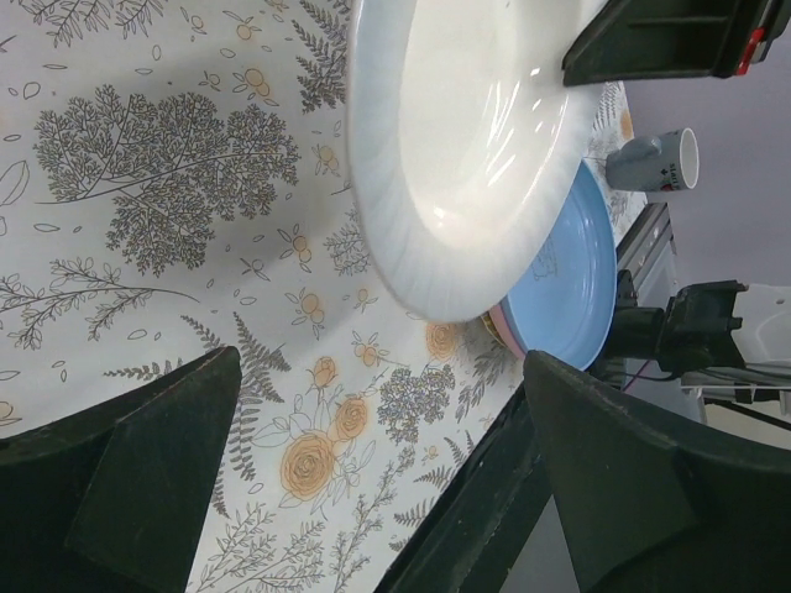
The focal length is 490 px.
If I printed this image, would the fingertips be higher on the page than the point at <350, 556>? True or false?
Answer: true
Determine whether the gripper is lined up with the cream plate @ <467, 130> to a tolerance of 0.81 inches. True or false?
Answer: false
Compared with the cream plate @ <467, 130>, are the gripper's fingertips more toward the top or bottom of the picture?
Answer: bottom
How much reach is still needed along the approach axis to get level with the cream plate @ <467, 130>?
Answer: 0.100 metres
